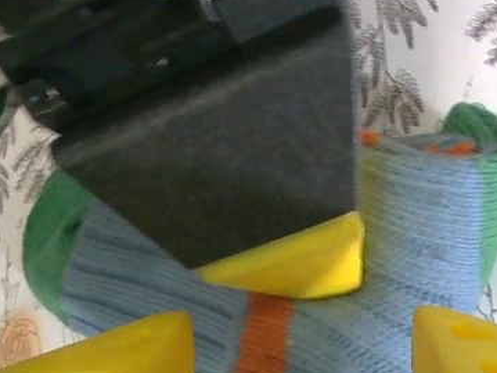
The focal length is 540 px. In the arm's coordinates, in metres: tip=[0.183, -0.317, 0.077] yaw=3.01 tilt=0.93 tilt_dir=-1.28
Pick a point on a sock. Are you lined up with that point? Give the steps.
Sock: pixel (422, 261)
Where the gripper would land, going straight down: (367, 337)
Error right in the picture ≈ 0.013 m
Error up in the picture ≈ 0.016 m
Picture right, in the arm's axes = (cos(yaw), sin(yaw)) = (cos(3.01), sin(3.01)) = (-0.991, 0.131)
Picture up, in the arm's axes = (-sin(yaw), cos(yaw)) = (-0.131, -0.991)
Move = error right * picture right + error up * picture up = 0.013 * (-0.991, 0.131) + 0.016 * (-0.131, -0.991) = (-0.015, -0.014) m
Target = tip + move = (0.183, -0.317) + (-0.015, -0.014) = (0.168, -0.331) m
Distance to move = sqrt((-0.015)^2 + (-0.014)^2) = 0.021 m
Lined up (within 0.02 m)? 0.021 >= 0.02, so no
